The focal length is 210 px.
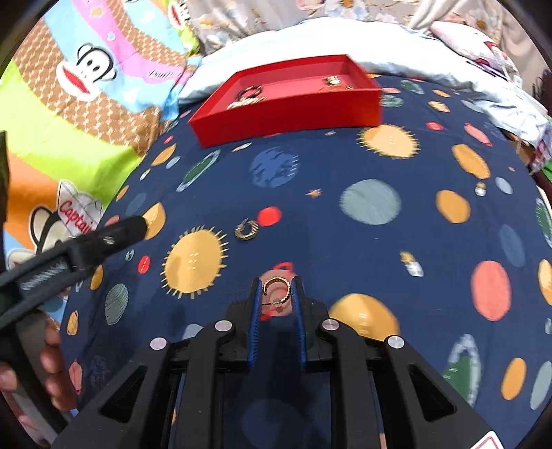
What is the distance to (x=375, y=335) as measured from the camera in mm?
112

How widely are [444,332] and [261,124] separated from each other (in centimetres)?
27.2

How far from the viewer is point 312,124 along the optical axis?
0.23 meters

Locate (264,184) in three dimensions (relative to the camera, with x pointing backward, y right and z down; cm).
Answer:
(-20.3, -1.2, -4.6)

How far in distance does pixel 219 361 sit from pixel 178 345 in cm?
1.9

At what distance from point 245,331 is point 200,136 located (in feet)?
0.85

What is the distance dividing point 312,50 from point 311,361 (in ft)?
2.01

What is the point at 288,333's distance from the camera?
0.13 meters

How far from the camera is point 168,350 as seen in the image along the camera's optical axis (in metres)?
0.06

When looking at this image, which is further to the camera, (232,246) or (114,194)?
(114,194)

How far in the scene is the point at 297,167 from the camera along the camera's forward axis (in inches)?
8.05

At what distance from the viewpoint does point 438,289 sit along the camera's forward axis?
113 mm

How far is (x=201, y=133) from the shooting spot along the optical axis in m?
0.25

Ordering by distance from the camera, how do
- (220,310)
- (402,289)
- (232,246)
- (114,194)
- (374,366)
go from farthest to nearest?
(114,194) → (232,246) → (220,310) → (402,289) → (374,366)

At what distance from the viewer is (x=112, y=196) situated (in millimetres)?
305

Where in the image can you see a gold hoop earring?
(276, 289)

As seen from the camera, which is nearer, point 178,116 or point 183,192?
point 183,192

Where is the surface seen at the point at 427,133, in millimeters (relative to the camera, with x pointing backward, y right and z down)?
(-192, 183, -120)
